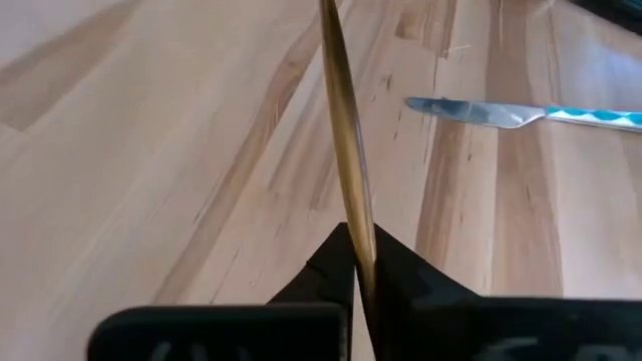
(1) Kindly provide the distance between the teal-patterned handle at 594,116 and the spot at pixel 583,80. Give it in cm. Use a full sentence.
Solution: The Euclidean distance from the teal-patterned handle at 594,116 to the spot at pixel 583,80 measures 5.2 centimetres.
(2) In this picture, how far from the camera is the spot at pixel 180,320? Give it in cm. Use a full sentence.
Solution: From the viewpoint of this photo, the spot at pixel 180,320 is 3.5 centimetres away.
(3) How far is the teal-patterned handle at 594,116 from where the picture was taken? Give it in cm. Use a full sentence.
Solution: From where the picture was taken, the teal-patterned handle at 594,116 is about 24.3 centimetres away.
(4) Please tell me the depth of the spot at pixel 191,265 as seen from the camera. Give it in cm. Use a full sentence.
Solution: The spot at pixel 191,265 appears at a camera distance of 13.3 centimetres.
